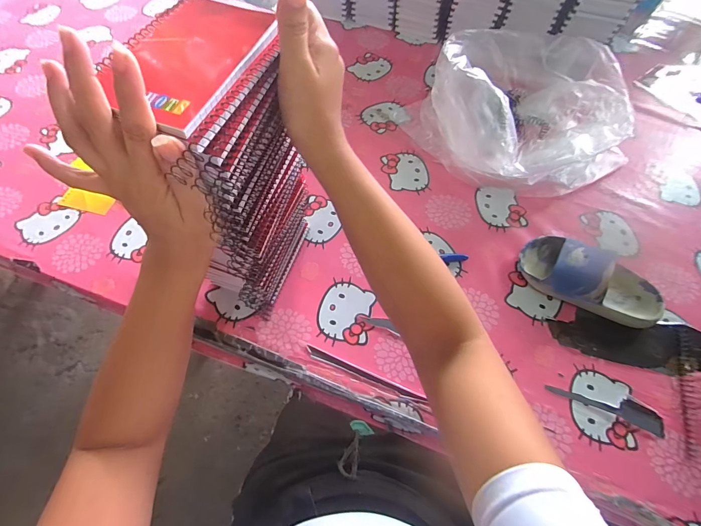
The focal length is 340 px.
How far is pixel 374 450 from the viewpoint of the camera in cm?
54.4

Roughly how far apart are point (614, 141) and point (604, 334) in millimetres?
269

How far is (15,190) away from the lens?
1.730 feet

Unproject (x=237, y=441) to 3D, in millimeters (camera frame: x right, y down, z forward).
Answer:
(-370, 582, 1119)

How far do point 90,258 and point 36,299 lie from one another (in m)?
1.247

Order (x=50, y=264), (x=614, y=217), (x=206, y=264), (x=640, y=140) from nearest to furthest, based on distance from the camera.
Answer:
(x=206, y=264)
(x=50, y=264)
(x=614, y=217)
(x=640, y=140)

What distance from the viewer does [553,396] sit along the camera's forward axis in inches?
15.82

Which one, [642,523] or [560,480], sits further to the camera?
[642,523]

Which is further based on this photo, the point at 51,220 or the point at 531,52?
the point at 531,52

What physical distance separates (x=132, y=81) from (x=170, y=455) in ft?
3.950

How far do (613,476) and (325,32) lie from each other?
51.7 cm

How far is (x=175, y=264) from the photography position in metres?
0.269

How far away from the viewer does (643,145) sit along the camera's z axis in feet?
1.956

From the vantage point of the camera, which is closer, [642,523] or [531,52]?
[642,523]

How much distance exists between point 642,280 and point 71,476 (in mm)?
648

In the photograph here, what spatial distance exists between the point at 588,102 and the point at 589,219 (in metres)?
0.191

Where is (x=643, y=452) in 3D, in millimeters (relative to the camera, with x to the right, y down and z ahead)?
(323, 209, 377)

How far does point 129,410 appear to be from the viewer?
301mm

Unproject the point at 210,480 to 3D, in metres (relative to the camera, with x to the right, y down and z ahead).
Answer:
(-0.431, 0.669, 1.057)

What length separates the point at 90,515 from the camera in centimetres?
24.7

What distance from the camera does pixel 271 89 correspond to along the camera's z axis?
264 mm

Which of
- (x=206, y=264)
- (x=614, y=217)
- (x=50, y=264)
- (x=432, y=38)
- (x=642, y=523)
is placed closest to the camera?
(x=206, y=264)

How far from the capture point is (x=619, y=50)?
76.1 cm
